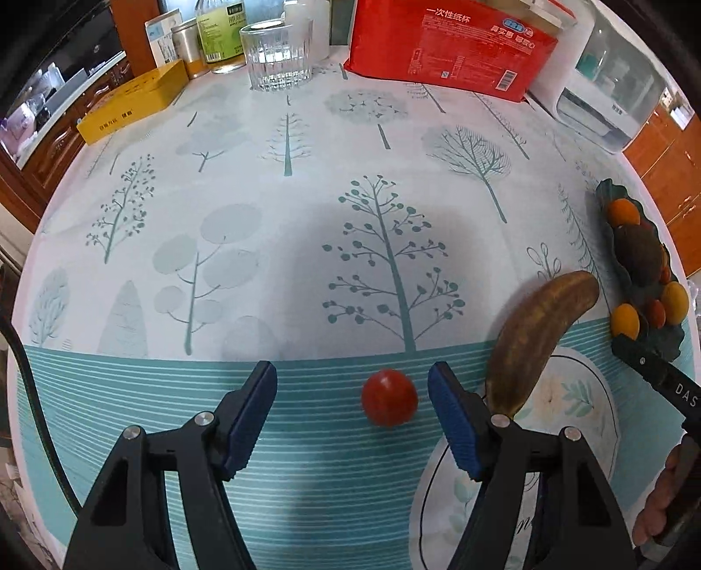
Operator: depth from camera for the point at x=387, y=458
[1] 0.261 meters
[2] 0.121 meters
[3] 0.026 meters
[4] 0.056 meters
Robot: 2
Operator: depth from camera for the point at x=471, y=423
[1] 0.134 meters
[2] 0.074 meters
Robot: 2
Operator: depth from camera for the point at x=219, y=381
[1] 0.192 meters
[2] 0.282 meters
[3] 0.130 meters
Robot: 3
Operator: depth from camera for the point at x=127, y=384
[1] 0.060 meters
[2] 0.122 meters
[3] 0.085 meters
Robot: 2
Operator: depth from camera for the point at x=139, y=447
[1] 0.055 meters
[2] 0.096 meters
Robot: 1
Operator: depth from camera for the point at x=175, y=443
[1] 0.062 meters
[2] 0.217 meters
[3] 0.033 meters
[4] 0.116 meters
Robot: 1
